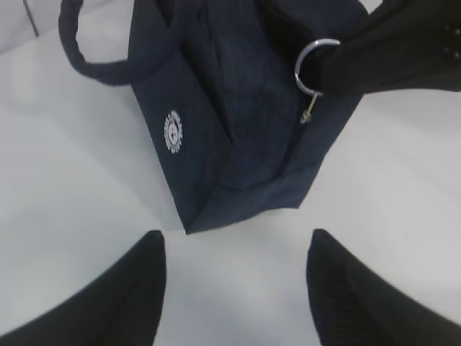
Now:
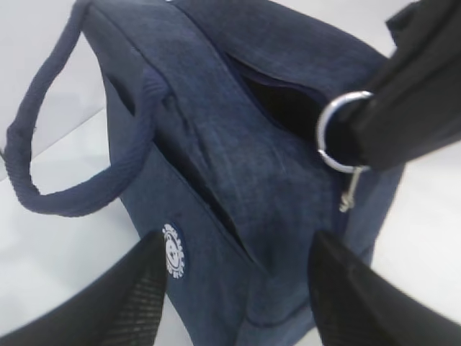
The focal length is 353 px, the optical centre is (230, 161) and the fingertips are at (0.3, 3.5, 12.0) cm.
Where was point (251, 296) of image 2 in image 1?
[226, 168]
